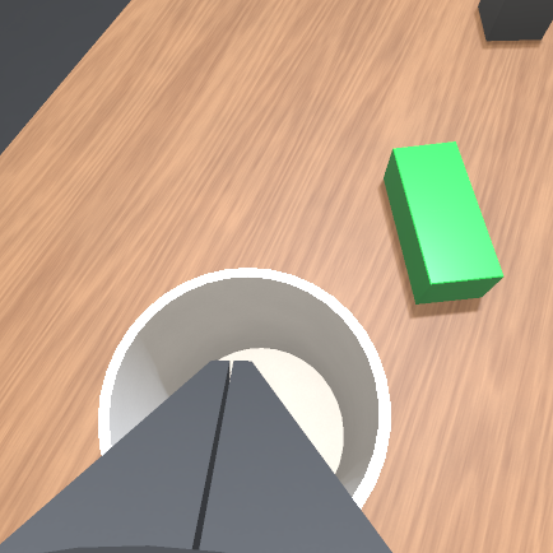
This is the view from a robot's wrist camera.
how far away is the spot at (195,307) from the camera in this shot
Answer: 0.144 m
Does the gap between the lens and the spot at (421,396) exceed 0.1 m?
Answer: Yes
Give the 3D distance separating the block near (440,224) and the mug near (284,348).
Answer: 0.091 m
